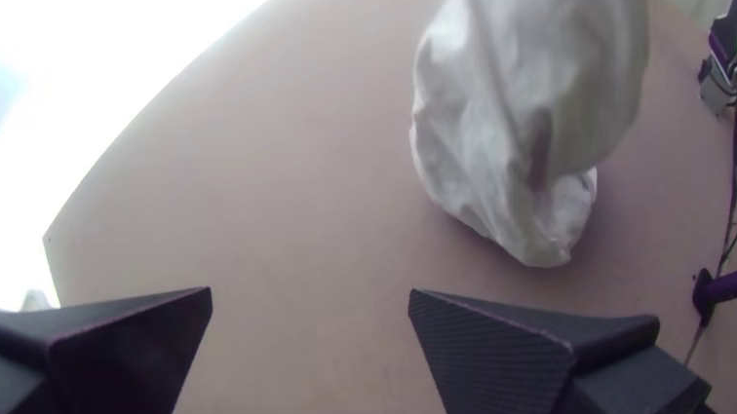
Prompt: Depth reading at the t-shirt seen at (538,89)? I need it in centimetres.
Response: It's roughly 15.6cm from the lens.

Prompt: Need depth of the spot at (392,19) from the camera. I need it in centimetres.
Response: That's 40.0cm.

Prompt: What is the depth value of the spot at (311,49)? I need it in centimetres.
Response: Around 39.9cm.

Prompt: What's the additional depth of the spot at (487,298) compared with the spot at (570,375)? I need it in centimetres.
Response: By about 22.9cm.

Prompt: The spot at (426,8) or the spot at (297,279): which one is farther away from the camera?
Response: My answer is the spot at (426,8).

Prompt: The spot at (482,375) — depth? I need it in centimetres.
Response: 7.0cm from the camera.

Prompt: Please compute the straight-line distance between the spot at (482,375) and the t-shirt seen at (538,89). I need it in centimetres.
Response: Around 14.7cm, point to point.

